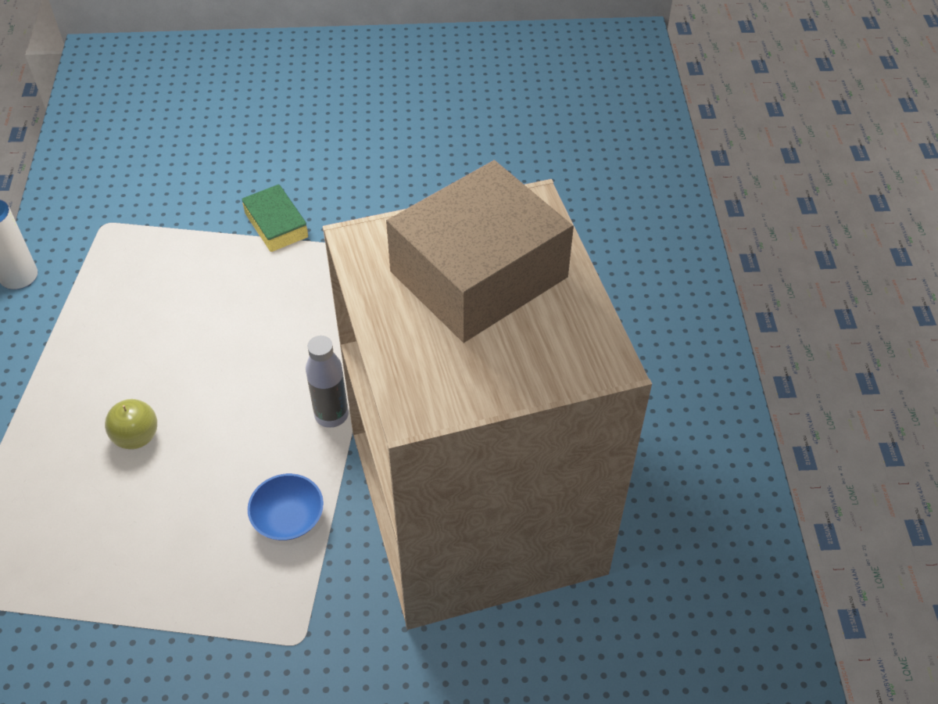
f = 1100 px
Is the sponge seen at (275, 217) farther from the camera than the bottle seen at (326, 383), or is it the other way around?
sponge
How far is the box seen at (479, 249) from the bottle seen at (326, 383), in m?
0.41
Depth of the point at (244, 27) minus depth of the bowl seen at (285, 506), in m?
0.59
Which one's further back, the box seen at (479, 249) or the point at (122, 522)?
point at (122, 522)
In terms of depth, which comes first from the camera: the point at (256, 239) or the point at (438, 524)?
point at (438, 524)
